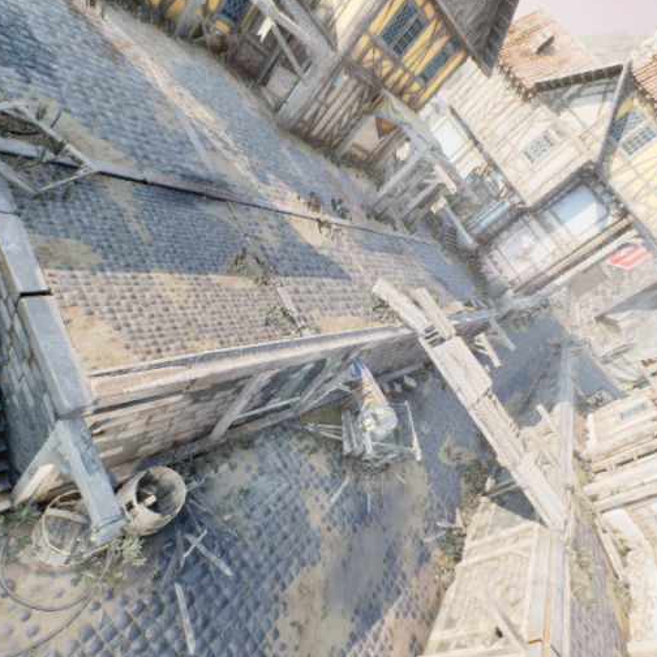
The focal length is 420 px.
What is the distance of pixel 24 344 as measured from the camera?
5.75 metres

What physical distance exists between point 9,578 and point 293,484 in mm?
5895

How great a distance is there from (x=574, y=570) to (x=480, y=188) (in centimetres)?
1753

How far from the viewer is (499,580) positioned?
10989 mm

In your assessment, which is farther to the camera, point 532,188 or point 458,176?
point 532,188

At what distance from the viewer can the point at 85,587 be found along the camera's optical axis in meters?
6.74

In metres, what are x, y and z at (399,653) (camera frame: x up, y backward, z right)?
(-7.95, -9.75, 1.74)

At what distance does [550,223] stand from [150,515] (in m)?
21.2

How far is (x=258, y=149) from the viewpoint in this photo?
12.9 meters

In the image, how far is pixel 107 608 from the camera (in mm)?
6758

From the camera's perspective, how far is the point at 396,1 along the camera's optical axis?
1313 centimetres

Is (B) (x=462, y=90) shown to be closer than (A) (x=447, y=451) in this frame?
No

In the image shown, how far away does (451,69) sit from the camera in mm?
16969

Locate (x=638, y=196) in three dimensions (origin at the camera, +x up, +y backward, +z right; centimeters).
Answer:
(568, -1794, 1343)

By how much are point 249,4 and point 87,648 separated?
56.9ft

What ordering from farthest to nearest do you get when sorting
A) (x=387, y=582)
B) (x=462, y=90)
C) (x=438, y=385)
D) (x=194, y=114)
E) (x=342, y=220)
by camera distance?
(x=462, y=90) > (x=438, y=385) > (x=342, y=220) > (x=194, y=114) > (x=387, y=582)

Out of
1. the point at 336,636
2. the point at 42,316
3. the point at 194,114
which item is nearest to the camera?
the point at 42,316

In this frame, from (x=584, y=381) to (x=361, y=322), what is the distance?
72.6ft

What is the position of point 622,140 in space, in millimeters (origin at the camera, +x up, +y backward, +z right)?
(8143, -18156, 12812)

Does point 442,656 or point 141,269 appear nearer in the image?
point 141,269

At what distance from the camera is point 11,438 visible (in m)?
6.42

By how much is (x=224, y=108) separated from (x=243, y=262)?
22.3ft

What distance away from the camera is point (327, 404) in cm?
1330
